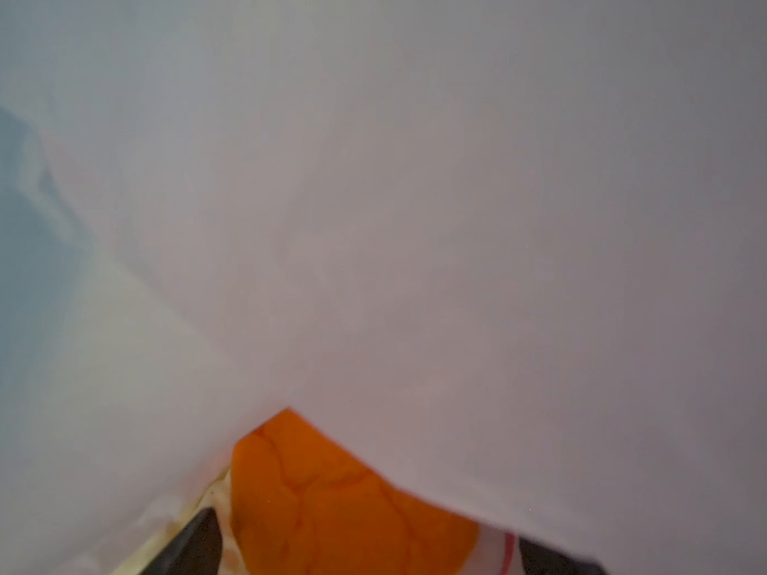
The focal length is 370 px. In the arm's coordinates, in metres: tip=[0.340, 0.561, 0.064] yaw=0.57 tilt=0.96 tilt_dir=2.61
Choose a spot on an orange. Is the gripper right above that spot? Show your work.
Orange: at (355, 551)
Spot straight below the gripper: (361, 522)
Error right in the image ≈ 0.003 m
Error up in the image ≈ -0.004 m
Image right, in the arm's axes = (cos(yaw), sin(yaw)) = (cos(0.57), sin(0.57)) = (0.842, 0.540)
Image up, in the arm's axes = (-sin(yaw), cos(yaw)) = (-0.540, 0.842)
Move = error right × image right + error up × image up = 0.003 × (0.842, 0.540) + (-0.004) × (-0.540, 0.842) = (0.005, -0.002) m
Target = tip + move = (0.340, 0.561) + (0.005, -0.002) = (0.345, 0.559) m
Distance to move = √(0.005² + (-0.002)²) = 0.005 m
Lined up (within 0.02 m)? 0.005 < 0.02, so yes
